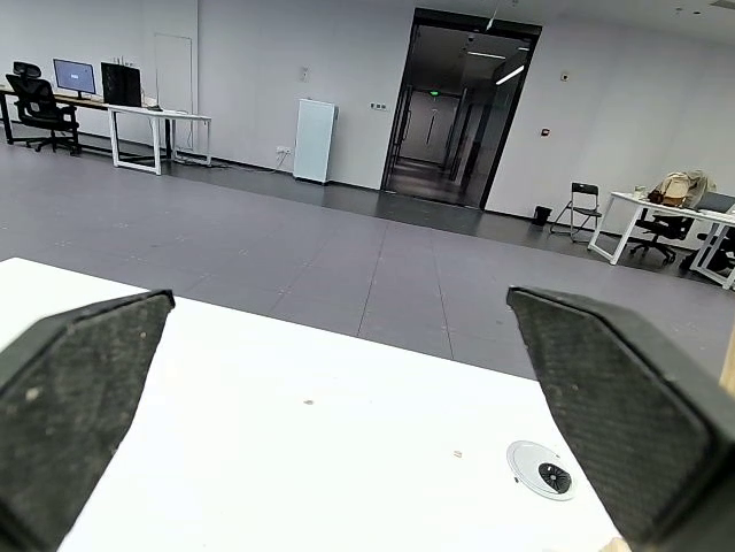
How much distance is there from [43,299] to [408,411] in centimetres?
45.6

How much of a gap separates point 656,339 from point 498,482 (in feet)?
0.97

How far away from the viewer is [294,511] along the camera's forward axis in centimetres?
24.8

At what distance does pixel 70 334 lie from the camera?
0.07 meters

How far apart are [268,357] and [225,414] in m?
0.09

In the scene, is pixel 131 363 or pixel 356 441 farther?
pixel 356 441

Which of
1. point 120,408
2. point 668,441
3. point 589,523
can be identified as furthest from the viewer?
point 589,523

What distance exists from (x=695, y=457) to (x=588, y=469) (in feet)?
0.07

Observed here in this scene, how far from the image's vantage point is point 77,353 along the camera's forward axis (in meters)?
0.07

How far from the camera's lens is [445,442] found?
1.090 ft

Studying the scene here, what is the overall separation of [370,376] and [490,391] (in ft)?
0.48

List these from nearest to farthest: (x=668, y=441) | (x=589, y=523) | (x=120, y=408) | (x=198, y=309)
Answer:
(x=668, y=441)
(x=120, y=408)
(x=589, y=523)
(x=198, y=309)

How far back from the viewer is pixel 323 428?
321mm

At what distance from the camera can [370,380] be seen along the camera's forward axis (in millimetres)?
392

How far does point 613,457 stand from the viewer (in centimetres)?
6.4

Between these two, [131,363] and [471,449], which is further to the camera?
[471,449]

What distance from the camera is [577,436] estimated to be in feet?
0.24

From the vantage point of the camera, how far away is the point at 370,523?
0.25 m

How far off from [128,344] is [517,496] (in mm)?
325

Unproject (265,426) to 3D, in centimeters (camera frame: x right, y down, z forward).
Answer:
(-8.6, 12.3, 31.2)

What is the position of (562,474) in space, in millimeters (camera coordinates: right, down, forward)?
(184, 170, 319)

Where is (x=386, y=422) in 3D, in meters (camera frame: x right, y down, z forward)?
(0.025, 0.132, 0.341)

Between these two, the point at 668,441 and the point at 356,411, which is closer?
the point at 668,441
